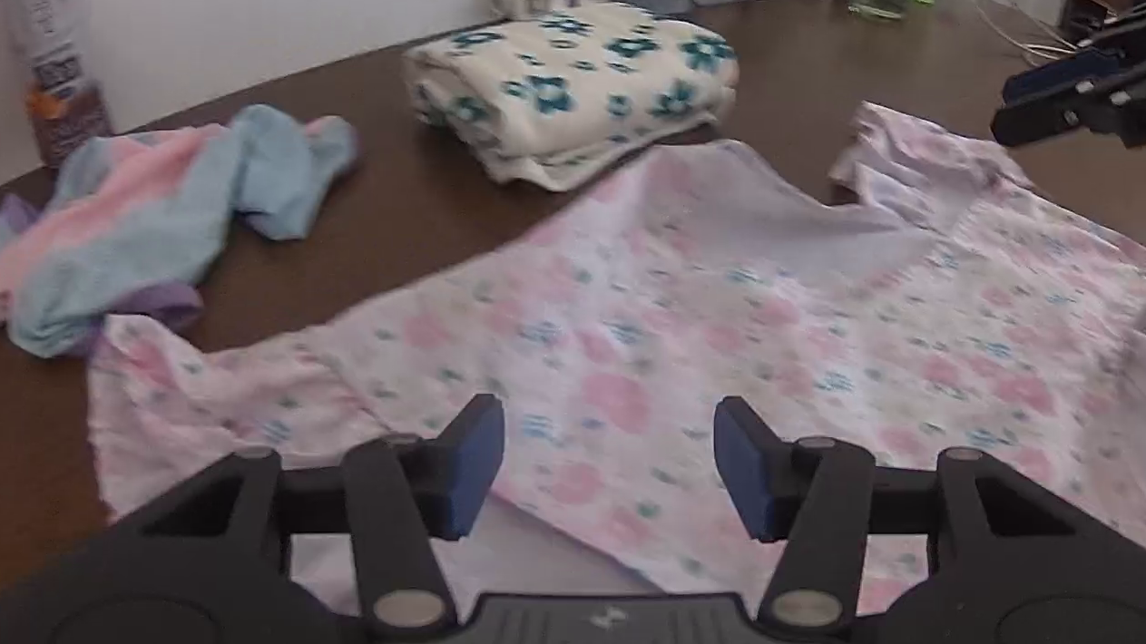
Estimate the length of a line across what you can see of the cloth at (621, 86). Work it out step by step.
Actual span ≈ 17.9 cm
Edge pixels: (448, 126), (736, 61)
Span in pixels = √((736 - 448)² + (126 - 61)²) = 295 px
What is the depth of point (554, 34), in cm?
39.5
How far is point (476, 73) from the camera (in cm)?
34.2
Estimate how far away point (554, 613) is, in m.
0.056
